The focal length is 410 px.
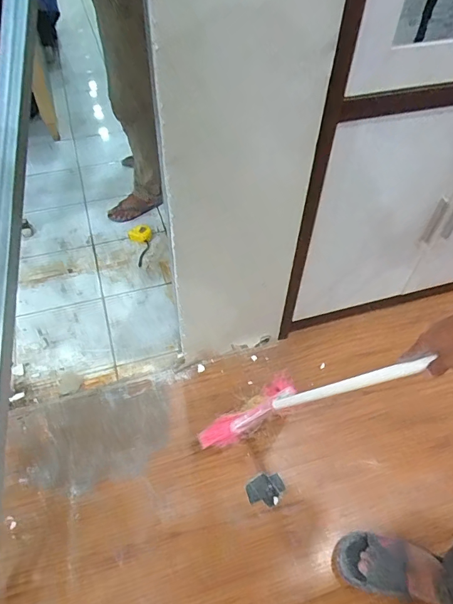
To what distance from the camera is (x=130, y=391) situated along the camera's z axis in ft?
3.895

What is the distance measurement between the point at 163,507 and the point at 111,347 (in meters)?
0.524

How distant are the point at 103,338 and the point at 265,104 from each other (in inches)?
35.52

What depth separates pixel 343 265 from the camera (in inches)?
45.12

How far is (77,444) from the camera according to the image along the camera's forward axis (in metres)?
1.054

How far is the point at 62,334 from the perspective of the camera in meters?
1.328

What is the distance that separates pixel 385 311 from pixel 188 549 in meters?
0.962

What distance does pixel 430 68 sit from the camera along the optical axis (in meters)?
0.802

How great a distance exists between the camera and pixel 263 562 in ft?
3.019

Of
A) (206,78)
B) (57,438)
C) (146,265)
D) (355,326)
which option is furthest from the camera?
(146,265)

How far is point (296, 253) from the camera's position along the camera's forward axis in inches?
41.55

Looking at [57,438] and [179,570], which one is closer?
[179,570]

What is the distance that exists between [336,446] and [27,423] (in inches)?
33.61

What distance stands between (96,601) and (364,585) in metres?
0.583

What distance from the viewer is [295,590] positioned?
893 millimetres

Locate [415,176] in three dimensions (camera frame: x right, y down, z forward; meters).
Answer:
(0.446, -0.297, 0.987)

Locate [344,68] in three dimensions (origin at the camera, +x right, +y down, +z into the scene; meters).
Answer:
(0.206, -0.408, 0.728)

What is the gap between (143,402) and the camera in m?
1.157

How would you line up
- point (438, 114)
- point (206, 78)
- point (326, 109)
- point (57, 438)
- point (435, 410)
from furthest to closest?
point (435, 410) → point (57, 438) → point (438, 114) → point (326, 109) → point (206, 78)

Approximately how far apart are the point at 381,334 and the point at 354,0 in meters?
0.965

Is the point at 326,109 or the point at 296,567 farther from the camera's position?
the point at 296,567

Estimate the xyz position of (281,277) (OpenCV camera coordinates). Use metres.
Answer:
(0.145, -0.064, 1.095)

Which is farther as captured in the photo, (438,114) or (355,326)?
(355,326)
